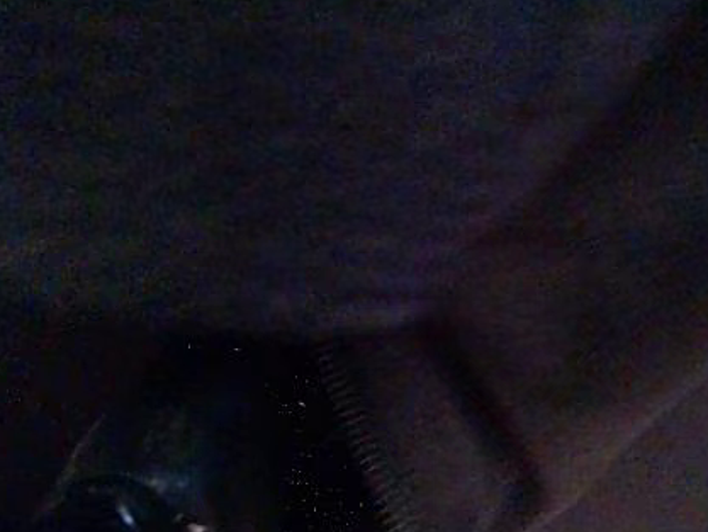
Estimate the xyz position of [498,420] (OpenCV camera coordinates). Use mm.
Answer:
(18, 19, 81)

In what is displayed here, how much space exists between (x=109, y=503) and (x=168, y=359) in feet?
0.052

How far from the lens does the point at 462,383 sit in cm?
7.8

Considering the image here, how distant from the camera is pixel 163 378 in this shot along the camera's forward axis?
6.8 centimetres

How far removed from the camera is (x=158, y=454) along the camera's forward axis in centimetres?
6.1

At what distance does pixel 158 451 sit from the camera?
61 millimetres

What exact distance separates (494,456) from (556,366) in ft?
0.048

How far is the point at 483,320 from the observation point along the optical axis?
75 millimetres

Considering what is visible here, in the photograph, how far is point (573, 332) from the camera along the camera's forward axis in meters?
0.075

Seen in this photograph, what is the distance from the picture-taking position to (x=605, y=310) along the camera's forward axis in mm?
73

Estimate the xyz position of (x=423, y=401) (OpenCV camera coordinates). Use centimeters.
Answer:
(0.8, 1.5, 7.7)

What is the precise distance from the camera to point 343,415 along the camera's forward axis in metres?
0.075

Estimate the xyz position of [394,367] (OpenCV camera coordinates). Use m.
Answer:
(0.005, 0.011, 0.076)

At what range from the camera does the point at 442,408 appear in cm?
7.8
